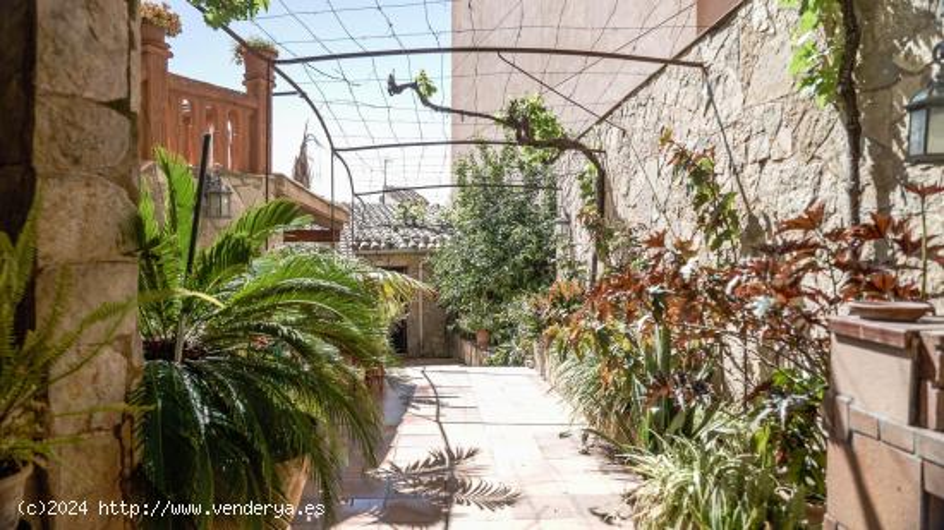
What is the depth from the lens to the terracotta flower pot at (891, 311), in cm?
175.3
